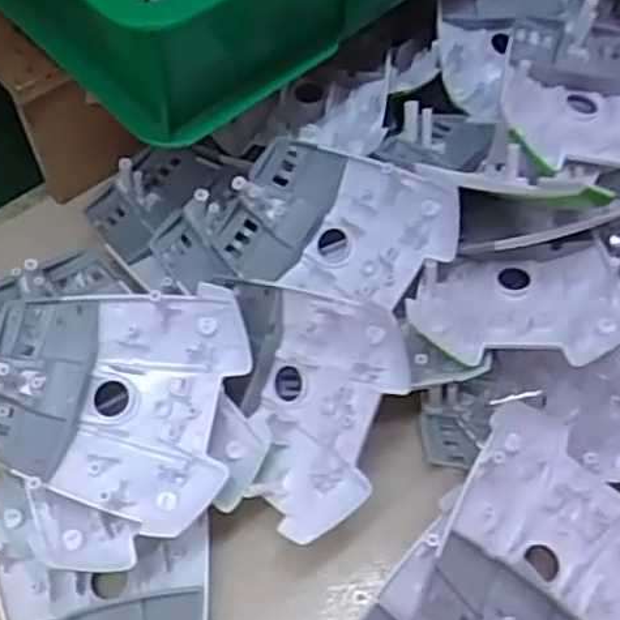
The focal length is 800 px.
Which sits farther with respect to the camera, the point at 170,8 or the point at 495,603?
the point at 495,603

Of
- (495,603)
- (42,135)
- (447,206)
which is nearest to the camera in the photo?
(495,603)

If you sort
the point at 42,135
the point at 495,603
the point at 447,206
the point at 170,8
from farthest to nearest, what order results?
the point at 42,135 → the point at 447,206 → the point at 495,603 → the point at 170,8

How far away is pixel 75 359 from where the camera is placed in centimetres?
35.1

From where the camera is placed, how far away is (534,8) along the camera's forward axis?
0.469 metres

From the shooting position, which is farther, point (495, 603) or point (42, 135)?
point (42, 135)

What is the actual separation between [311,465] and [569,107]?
0.217 metres

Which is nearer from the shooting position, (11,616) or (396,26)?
(11,616)

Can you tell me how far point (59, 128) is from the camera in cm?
41.5

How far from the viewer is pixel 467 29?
1.515 ft

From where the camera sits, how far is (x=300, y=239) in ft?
1.326

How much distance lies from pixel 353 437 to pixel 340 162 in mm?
140

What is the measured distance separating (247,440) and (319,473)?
34mm

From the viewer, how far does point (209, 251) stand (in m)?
0.411

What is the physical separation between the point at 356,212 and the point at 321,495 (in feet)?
0.456

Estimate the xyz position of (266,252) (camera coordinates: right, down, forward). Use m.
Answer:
(-0.022, -0.029, 0.406)

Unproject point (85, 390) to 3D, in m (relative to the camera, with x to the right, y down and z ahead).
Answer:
(-0.098, 0.035, 0.349)

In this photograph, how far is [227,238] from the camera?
411 mm

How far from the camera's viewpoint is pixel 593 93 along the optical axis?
0.405 meters

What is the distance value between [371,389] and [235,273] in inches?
4.29

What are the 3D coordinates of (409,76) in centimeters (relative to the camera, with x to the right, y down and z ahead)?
(5.7, -13.5, 46.1)

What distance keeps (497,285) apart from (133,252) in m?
0.188

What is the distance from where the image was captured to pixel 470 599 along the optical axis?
1.087 feet
